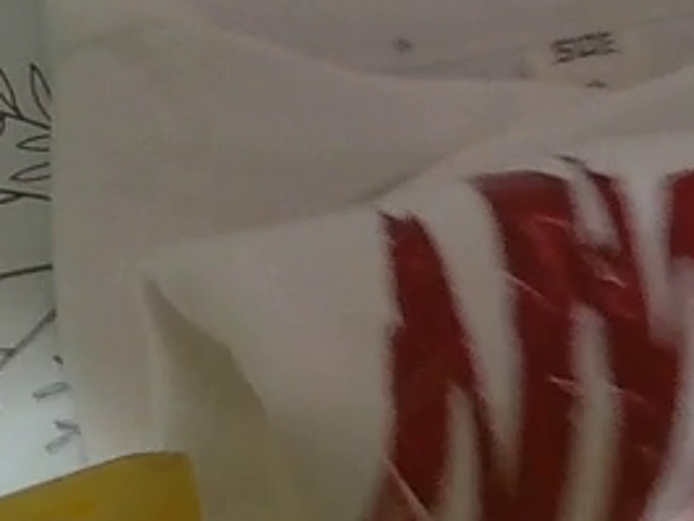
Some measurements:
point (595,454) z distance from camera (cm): 9.6
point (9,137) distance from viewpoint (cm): 13.3
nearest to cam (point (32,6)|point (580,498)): point (580,498)
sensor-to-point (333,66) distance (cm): 14.8
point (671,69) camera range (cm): 17.3
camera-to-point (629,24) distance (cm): 16.9
